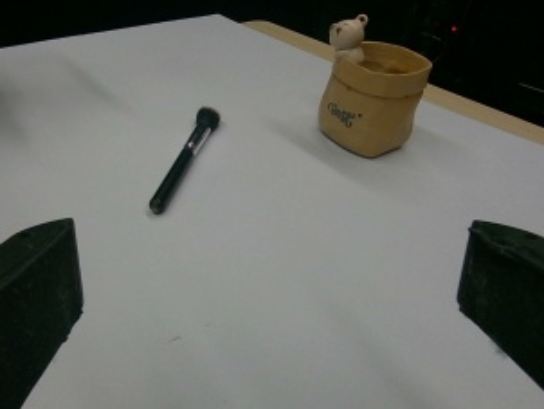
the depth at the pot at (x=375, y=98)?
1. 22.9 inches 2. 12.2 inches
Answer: 2.
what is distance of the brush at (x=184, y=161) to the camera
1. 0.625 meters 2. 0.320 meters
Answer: 2.
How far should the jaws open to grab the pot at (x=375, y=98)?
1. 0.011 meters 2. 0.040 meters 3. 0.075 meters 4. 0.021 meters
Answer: 3.
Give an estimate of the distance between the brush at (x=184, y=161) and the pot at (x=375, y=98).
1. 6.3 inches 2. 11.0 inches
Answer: 1.
